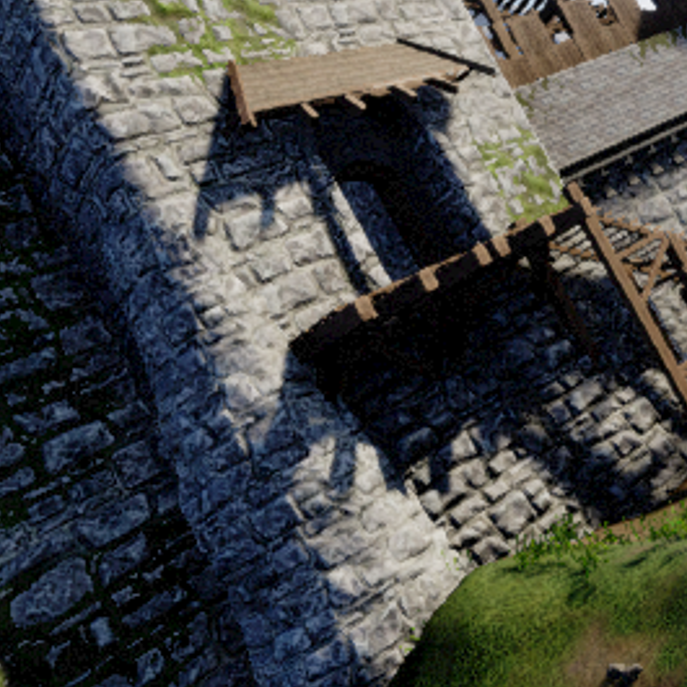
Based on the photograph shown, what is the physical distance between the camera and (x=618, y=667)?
903cm

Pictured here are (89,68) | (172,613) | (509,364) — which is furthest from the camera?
(509,364)

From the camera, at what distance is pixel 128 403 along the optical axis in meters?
15.7

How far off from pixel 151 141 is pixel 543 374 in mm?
8409

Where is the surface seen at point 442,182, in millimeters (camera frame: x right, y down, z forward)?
(2171, -3423, 17274)

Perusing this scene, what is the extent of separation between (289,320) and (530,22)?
14.3m

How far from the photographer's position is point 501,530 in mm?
14666

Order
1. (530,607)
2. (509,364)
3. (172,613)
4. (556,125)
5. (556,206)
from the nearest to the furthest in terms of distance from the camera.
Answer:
1. (530,607)
2. (172,613)
3. (509,364)
4. (556,206)
5. (556,125)

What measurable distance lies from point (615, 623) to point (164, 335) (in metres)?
7.99

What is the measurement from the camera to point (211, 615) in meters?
15.2

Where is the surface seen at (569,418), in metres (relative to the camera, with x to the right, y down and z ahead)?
(4.58, 1.48, 16.12)

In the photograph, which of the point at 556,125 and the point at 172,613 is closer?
the point at 172,613

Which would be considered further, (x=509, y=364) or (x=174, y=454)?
(x=509, y=364)

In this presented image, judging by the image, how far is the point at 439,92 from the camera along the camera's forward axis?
17773mm

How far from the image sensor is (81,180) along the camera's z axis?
14648mm

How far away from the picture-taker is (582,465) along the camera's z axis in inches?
637

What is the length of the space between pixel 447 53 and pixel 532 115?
536cm

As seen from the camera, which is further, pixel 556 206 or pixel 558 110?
pixel 558 110

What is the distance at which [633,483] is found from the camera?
15786mm

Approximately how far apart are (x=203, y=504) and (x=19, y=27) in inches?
318

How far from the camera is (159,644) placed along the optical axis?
1469 cm

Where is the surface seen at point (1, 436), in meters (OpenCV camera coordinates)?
(-5.20, 1.42, 14.66)

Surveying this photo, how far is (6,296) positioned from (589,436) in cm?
1076
